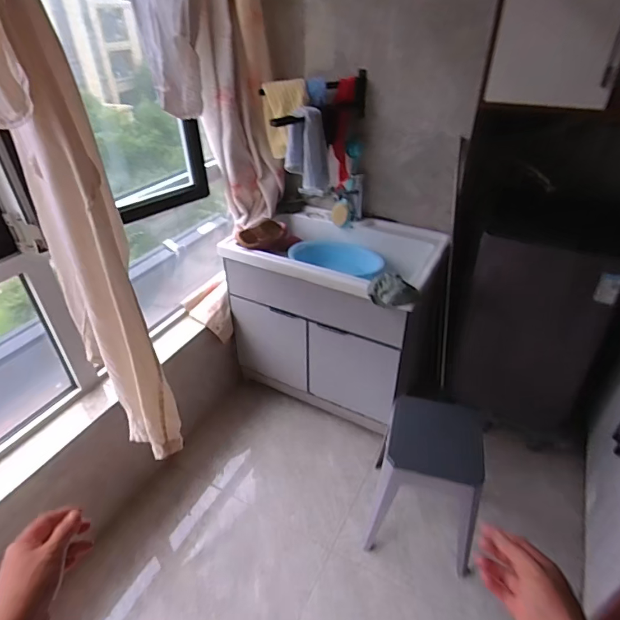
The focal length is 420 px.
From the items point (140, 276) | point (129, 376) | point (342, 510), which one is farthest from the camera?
point (140, 276)

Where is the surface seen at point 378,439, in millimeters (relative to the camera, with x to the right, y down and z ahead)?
(286, 540, 1743)

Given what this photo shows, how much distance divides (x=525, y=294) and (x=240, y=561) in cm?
146.4

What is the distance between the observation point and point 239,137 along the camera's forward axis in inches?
67.34

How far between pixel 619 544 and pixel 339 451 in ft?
3.156

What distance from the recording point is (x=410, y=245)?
1.644m

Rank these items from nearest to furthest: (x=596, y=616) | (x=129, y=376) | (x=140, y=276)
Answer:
1. (x=129, y=376)
2. (x=596, y=616)
3. (x=140, y=276)

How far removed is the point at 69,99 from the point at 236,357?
1502 mm

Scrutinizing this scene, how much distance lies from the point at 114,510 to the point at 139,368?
106.0 centimetres

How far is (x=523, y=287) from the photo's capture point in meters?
1.666

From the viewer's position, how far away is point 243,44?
1.554 meters

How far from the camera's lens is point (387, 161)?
5.472 feet

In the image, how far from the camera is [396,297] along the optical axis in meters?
1.327

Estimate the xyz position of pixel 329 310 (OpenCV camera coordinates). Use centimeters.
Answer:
(7.5, 0.3, 157.6)

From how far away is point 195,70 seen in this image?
2.457ft

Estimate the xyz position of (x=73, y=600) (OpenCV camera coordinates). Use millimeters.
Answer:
(-751, 924, 1332)

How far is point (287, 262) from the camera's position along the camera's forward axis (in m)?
1.577

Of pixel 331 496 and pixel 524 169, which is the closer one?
pixel 524 169

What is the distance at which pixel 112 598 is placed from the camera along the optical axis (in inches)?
56.85

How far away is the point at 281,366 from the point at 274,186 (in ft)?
2.568

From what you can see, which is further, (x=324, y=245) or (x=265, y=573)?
(x=324, y=245)

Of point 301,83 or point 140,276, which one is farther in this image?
point 140,276

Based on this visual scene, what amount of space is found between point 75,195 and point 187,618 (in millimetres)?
1354
